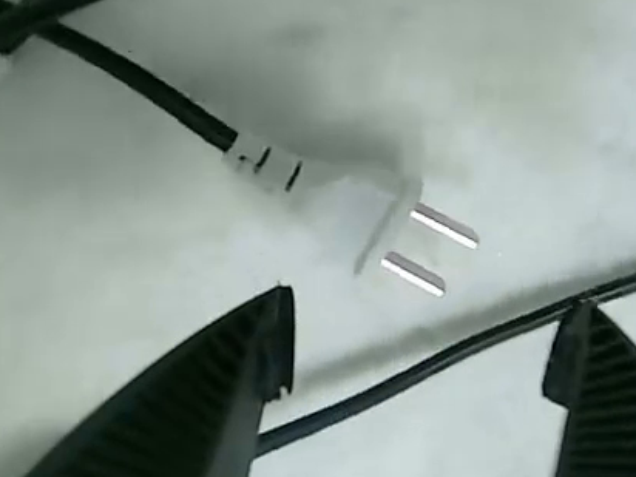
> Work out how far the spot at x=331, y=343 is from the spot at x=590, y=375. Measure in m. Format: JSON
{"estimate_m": 0.073}
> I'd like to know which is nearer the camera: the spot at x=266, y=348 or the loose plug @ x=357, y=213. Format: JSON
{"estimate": "spot at x=266, y=348"}
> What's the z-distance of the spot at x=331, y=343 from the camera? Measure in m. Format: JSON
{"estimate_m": 0.168}
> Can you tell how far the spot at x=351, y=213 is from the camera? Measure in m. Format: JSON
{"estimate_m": 0.158}
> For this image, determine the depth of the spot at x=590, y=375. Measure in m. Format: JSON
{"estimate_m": 0.106}
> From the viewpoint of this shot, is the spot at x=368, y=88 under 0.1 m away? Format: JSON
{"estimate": false}
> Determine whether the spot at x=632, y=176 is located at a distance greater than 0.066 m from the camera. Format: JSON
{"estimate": true}
